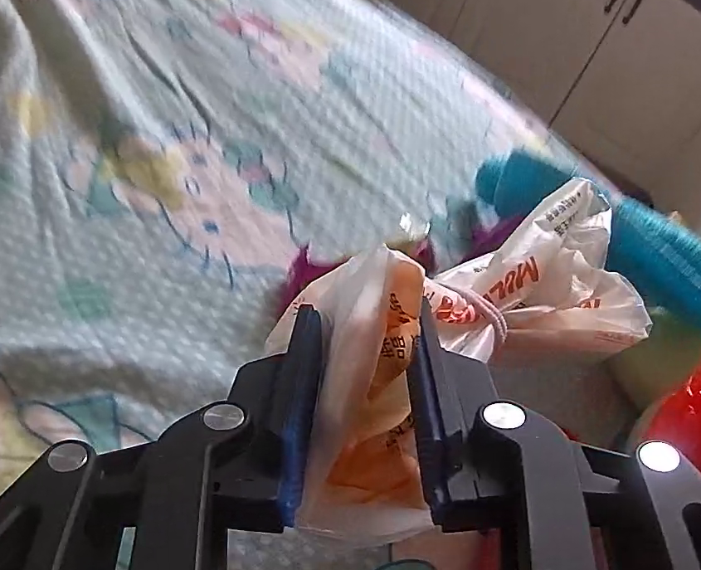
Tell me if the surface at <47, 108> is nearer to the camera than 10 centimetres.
nope

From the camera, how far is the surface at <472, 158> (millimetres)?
332 millimetres

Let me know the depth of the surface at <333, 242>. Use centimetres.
25.0 centimetres

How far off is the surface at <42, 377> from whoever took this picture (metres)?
0.160 metres

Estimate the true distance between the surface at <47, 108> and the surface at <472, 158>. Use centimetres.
27.0 centimetres

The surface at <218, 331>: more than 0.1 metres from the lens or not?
yep

